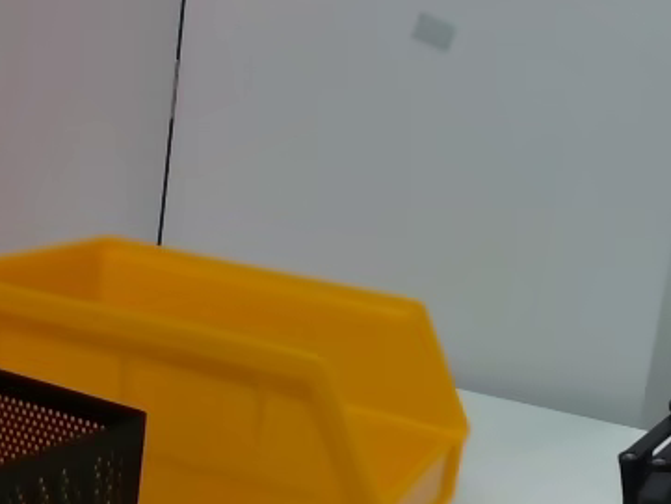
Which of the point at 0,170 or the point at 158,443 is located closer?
the point at 158,443

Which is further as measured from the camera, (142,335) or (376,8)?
(376,8)

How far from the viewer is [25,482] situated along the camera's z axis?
0.334 meters

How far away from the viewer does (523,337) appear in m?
0.866

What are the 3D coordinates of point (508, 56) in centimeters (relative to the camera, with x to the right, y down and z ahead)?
(12.8, -14.5, 83.9)

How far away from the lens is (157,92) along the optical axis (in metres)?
0.876

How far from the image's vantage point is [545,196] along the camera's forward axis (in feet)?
2.779

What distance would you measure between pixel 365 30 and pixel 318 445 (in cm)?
48.1

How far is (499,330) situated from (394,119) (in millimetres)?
181

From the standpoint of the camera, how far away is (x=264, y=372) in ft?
1.479

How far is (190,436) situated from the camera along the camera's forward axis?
18.53 inches

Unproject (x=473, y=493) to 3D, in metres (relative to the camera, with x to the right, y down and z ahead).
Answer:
(0.080, 0.141, 0.649)

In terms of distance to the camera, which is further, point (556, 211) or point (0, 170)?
point (556, 211)

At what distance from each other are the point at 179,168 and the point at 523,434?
0.349 meters

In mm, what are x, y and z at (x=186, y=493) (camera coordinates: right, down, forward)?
(-62, 102, 478)

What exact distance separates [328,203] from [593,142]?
0.689ft

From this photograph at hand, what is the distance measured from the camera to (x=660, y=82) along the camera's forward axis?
32.04 inches

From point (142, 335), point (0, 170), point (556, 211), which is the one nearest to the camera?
point (142, 335)

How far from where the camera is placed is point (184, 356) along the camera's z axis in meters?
0.462

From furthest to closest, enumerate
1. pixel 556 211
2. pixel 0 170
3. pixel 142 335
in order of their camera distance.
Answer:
pixel 556 211 > pixel 0 170 > pixel 142 335

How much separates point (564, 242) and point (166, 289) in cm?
35.9

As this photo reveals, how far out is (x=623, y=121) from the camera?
82.5 cm

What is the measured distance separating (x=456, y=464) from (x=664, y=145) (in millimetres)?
368
